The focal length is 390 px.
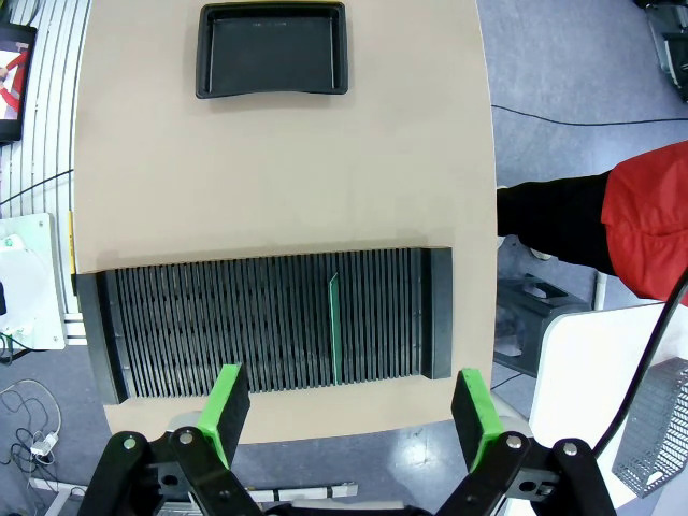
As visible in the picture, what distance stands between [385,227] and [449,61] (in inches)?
10.51

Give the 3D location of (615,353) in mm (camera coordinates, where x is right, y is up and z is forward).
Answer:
(546, -169, 623)

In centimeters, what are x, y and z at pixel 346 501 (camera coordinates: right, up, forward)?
(1.7, -106.8, 154.5)

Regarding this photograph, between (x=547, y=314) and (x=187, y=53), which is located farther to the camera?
(x=547, y=314)

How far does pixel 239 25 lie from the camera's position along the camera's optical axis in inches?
17.22

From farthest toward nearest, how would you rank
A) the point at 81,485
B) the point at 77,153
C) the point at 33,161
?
the point at 81,485, the point at 33,161, the point at 77,153

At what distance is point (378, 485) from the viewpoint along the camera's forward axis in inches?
61.36

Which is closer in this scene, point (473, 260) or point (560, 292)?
point (473, 260)

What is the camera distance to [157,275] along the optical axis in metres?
0.445

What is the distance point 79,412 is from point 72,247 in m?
1.210

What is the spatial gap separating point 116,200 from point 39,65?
421 millimetres

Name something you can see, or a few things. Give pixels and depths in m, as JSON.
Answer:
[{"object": "rack", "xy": [269, 312], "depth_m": 0.475}, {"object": "bare tray", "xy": [273, 48], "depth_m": 0.451}]

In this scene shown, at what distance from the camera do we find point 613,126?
4.984 feet

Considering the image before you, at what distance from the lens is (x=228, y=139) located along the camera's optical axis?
46.0cm

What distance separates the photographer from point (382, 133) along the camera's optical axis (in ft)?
1.610

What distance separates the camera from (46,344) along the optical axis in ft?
1.810

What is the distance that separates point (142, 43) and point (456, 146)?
0.469 m

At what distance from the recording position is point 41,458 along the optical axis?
4.169ft
